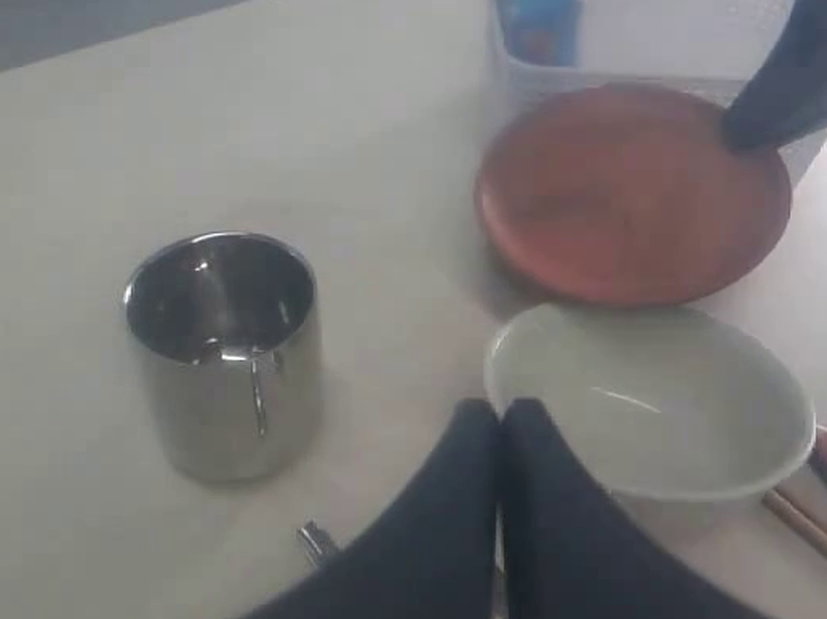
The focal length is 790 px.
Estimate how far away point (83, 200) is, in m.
0.431
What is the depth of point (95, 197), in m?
0.435
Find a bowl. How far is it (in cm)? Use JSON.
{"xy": [680, 413], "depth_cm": 35.2}
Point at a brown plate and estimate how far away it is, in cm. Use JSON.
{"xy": [616, 200], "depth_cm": 42.5}
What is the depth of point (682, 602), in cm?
6.2
